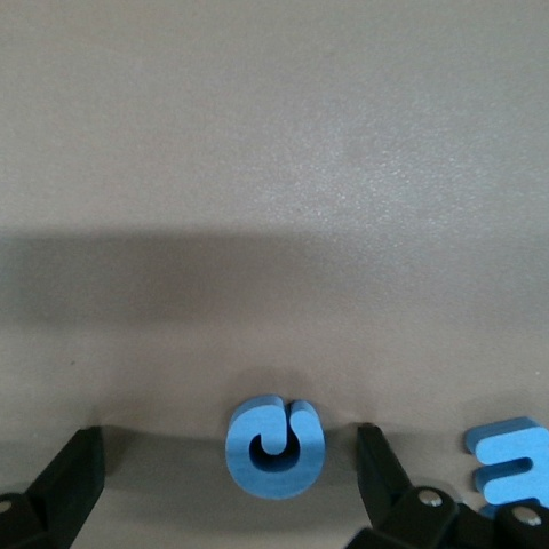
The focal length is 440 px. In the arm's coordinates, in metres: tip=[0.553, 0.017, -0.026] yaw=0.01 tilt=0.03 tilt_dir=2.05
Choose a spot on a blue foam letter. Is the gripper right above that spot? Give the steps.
Blue foam letter: pixel (275, 440)
Where the gripper would land: (229, 437)
Error right in the image ≈ 0.016 m
Error up in the image ≈ 0.011 m
Image right, in the arm's axes = (cos(yaw), sin(yaw)) = (cos(0.01), sin(0.01)) = (1.000, 0.010)
Image up, in the arm's axes = (-sin(yaw), cos(yaw)) = (-0.010, 1.000)
Move = error right × image right + error up × image up = 0.016 × (1.000, 0.010) + 0.011 × (-0.010, 1.000) = (0.016, 0.011) m
Target = tip + move = (0.553, 0.017) + (0.016, 0.011) = (0.569, 0.028) m
Distance to move = √(0.016² + 0.011²) = 0.019 m
Lined up (within 0.02 m)? 0.019 < 0.02, so yes
